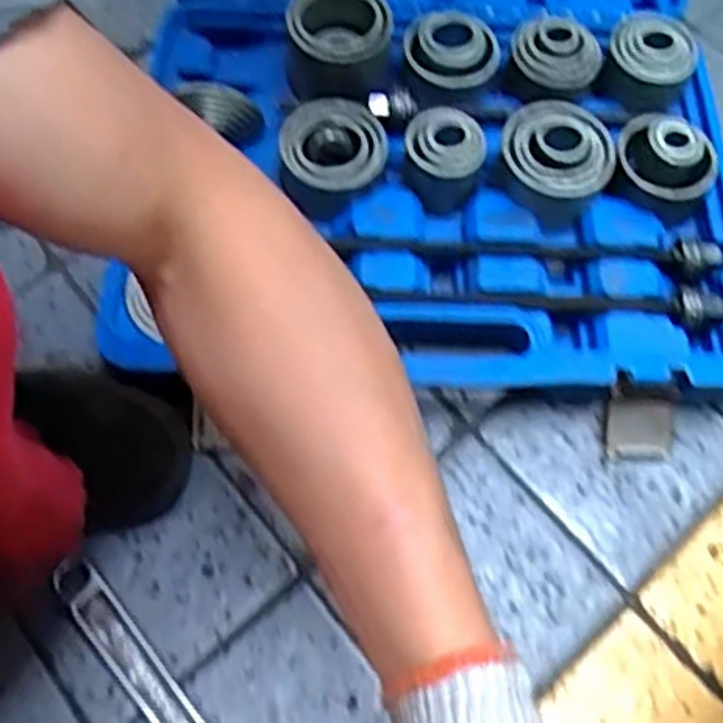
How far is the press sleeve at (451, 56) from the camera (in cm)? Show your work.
Endpoints: (403, 51), (500, 51)
Real size ≈ 8.4 cm
Size in the image = 500 - 403 = 97 px
Focal length ≈ 880 px
Distance from the camera = focal length * real size / size in the image = 880 * 8.4 / 97 = 76.2 cm
